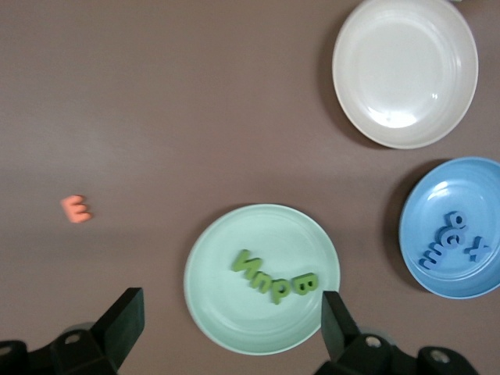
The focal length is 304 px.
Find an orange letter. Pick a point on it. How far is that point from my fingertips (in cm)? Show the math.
Where the fingertips would meet: pixel (233, 305), depth ≈ 16.4 cm
Orange letter: pixel (75, 209), depth ≈ 36.8 cm
Ahead = object depth − fingertip depth = 36.8 − 16.4 = 20.4 cm
Right of the fingertips ≈ -20.7 cm
Down from the fingertips ≈ -3.9 cm
Straight-line distance = √(ahead² + right² + down²) = √(20.4² + (-20.7)² + (-3.9)²) = 29.3 cm
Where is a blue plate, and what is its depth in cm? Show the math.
Pixel: (414, 235)
Edges: (449, 161), (449, 297)
Apparent size = 297 − 161 = 136 px
True size ≈ 19.0 cm
Depth = focal length × true size ÷ apparent size = 304 × 19.0 ÷ 136 = 42.5 cm
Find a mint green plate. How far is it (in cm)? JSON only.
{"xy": [209, 266], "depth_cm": 39.2}
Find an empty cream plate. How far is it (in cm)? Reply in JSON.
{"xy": [405, 70], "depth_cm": 40.5}
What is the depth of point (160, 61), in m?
0.37
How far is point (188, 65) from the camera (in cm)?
37.8
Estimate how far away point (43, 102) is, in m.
0.36
